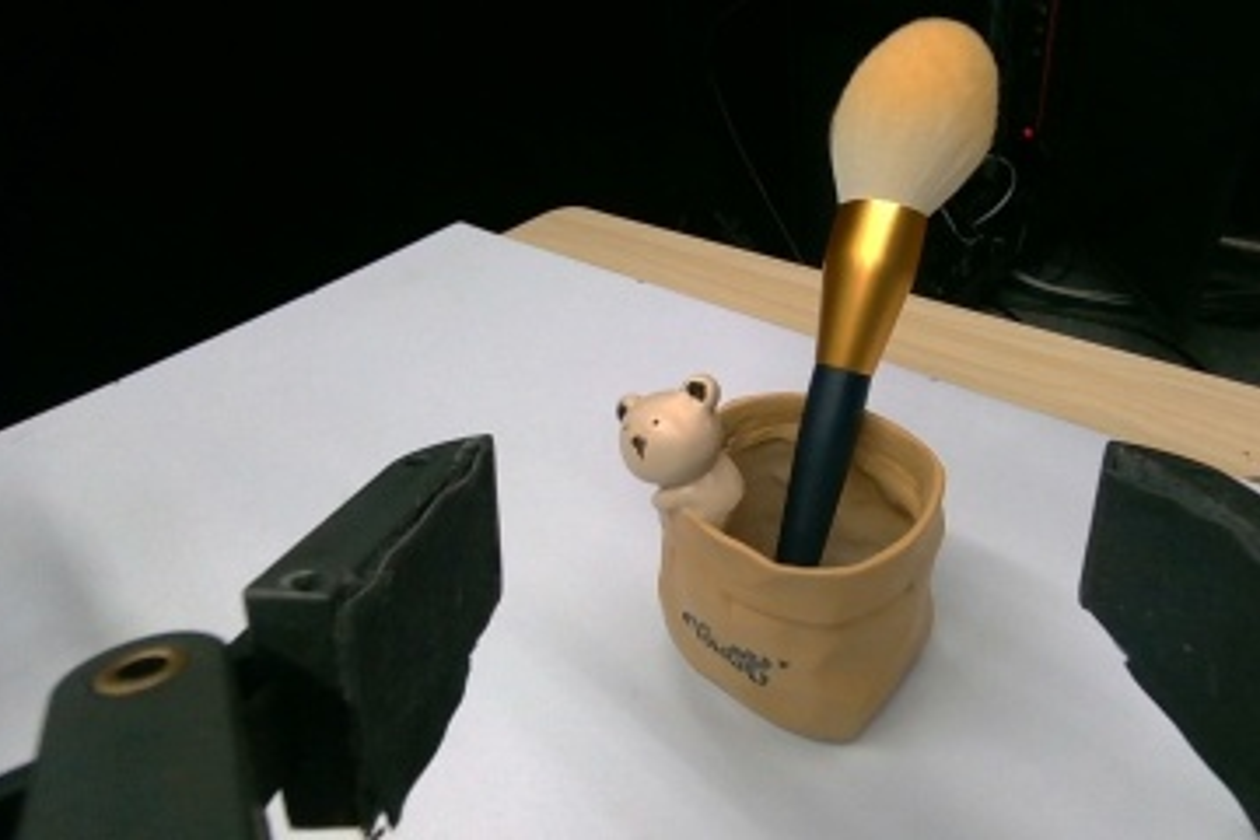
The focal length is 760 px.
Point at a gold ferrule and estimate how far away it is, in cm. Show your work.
Pixel: (873, 250)
Edges: (847, 370), (884, 202)
Span in pixels = √((884 - 847)² + (370 - 202)²) = 172 px
Actual span ≈ 4.3 cm
Depth = focal length · actual span / span in pixels = 760 · 4.3 / 172 = 19.0 cm
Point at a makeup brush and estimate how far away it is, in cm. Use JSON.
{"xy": [915, 110], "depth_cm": 18.3}
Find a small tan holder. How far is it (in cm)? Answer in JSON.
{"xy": [803, 638], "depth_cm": 19.5}
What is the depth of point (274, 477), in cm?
36.2
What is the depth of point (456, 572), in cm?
8.0
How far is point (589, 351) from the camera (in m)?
0.418
